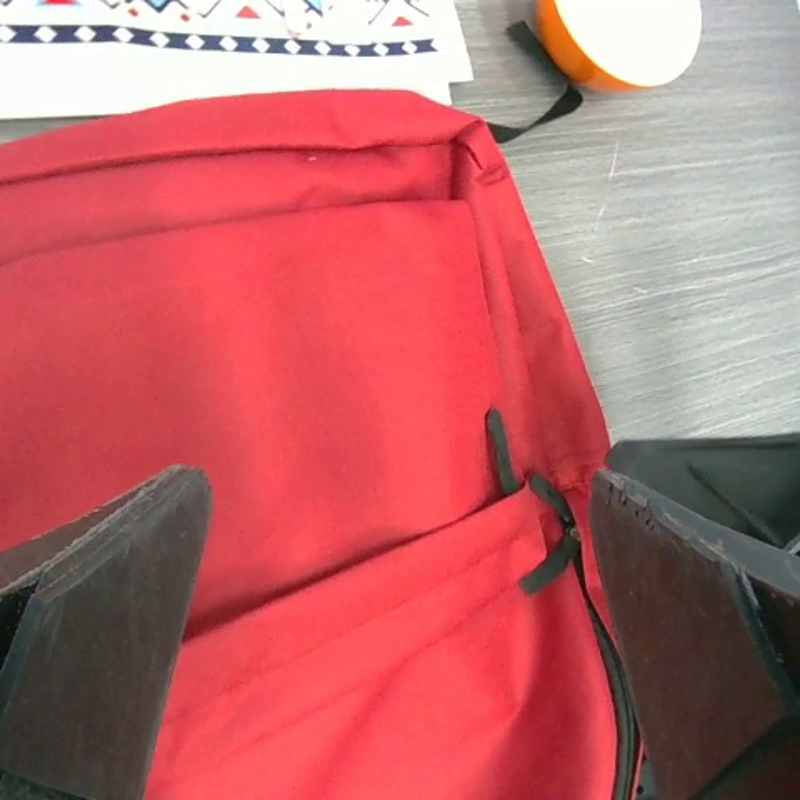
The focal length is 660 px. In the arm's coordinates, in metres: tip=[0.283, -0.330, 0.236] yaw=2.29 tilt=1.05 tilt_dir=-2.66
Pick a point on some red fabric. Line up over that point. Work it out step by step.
Red fabric: pixel (287, 295)
Spot straight below the gripper: (283, 485)
Gap right in the image ≈ -0.002 m
Gap up in the image ≈ 0.077 m
Image right, in the arm's axes = (cos(yaw), sin(yaw)) = (cos(2.29), sin(2.29)) = (-0.659, 0.752)
Image up, in the arm's axes = (-sin(yaw), cos(yaw)) = (-0.752, -0.659)
Move = gap right * image right + gap up * image up = -0.002 * (-0.659, 0.752) + 0.077 * (-0.752, -0.659) = (-0.057, -0.052) m
Target = tip + move = (0.283, -0.330) + (-0.057, -0.052) = (0.226, -0.382) m
Length of the move = sqrt((-0.057)^2 + (-0.052)^2) = 0.077 m
Lined up already (within 0.02 m)? 0.077 >= 0.02, so no
